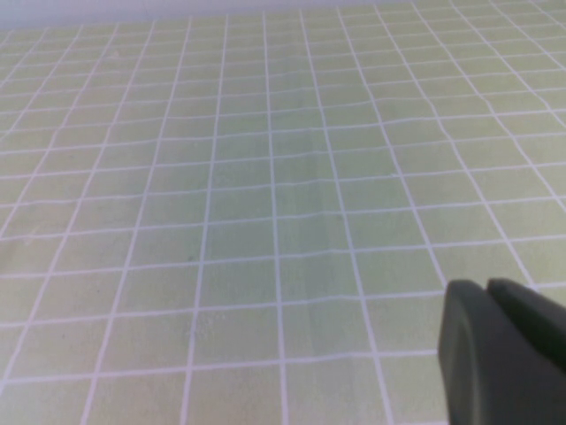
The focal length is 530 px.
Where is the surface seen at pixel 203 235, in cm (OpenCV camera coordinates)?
(-5.3, 0.8, 36.9)

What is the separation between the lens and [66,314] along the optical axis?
1.055ft

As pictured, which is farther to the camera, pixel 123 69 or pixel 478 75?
pixel 123 69

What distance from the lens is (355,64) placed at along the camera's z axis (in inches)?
22.71

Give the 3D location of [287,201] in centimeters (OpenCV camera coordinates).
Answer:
(0.5, -1.7, 39.4)

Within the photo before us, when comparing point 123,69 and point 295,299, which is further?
point 123,69

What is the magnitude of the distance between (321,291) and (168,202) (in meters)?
0.148

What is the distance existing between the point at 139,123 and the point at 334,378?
0.330m

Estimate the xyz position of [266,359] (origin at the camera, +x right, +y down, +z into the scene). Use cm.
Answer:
(-0.8, 7.2, 28.4)

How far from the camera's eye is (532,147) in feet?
1.397

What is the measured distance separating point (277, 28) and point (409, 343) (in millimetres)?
499

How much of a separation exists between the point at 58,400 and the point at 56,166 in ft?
0.780

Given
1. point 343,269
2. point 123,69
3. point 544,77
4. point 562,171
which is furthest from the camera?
point 123,69

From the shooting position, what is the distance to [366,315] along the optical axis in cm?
30.3

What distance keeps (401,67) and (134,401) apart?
43.2 cm

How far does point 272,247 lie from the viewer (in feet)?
1.164

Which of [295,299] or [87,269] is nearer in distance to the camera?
[295,299]

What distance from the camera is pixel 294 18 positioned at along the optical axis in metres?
0.701

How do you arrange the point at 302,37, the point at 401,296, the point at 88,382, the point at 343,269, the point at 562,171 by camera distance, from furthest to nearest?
the point at 302,37 > the point at 562,171 > the point at 343,269 > the point at 401,296 > the point at 88,382

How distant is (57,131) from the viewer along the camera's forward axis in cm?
50.2

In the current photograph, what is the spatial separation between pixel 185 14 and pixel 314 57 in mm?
235

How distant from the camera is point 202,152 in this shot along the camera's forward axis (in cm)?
45.6

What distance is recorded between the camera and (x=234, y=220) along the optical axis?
380 mm
